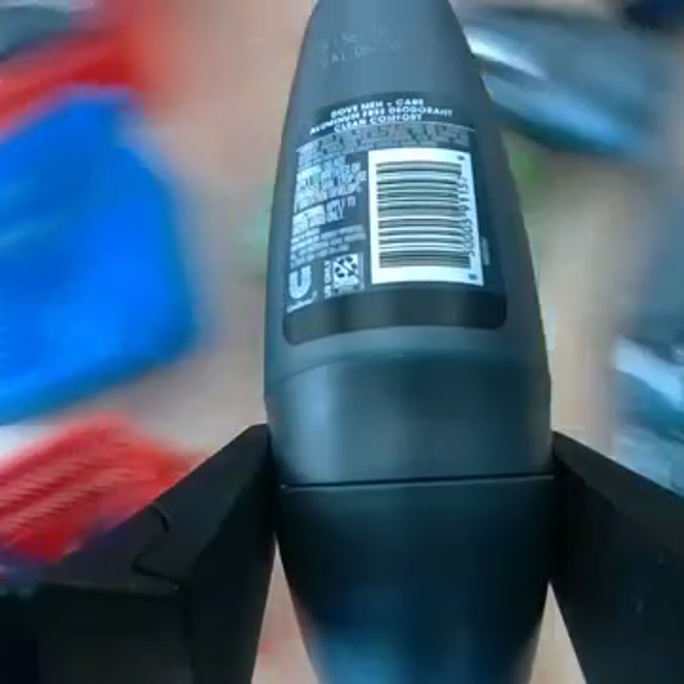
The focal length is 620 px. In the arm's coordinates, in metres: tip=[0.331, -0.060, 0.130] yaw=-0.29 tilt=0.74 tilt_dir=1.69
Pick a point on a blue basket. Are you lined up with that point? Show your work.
Blue basket: pixel (27, 303)
Spot straight below the gripper: (403, 455)
Gap right in the image: about -0.208 m
Gap up in the image: about 0.096 m
Image right, in the arm's axes = (cos(yaw), sin(yaw)) = (cos(-0.29), sin(-0.29)) = (0.958, -0.286)
Image up, in the arm's axes = (-sin(yaw), cos(yaw)) = (0.286, 0.958)
Move = gap right * image right + gap up * image up = -0.208 * (0.958, -0.286) + 0.096 * (0.286, 0.958) = (-0.172, 0.151) m
New position = tip + move = (0.331, -0.060) + (-0.172, 0.151) = (0.159, 0.091) m
Length of the move = sqrt((-0.172)^2 + 0.151^2) = 0.229 m
Lined up (within 0.02 m)? 0.229 >= 0.02, so no
